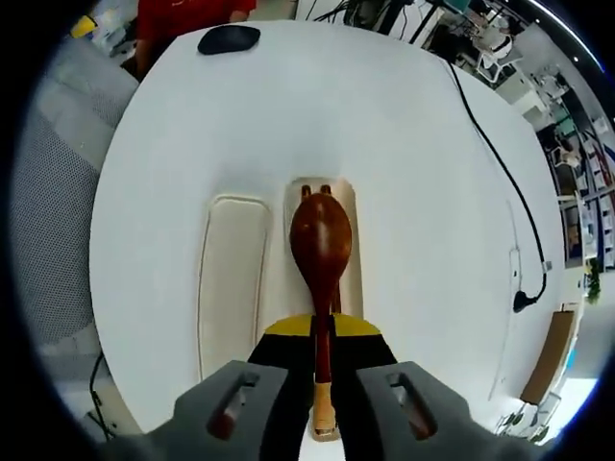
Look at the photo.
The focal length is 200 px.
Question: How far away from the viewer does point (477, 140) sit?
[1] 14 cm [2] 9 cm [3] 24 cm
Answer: 3

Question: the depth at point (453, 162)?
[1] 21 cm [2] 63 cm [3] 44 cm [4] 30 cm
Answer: 1

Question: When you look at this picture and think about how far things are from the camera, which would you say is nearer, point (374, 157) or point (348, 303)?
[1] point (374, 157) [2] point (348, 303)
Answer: 2

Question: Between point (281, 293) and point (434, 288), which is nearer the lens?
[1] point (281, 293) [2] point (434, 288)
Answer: 1

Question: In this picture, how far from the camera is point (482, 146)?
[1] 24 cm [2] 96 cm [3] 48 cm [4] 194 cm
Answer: 1

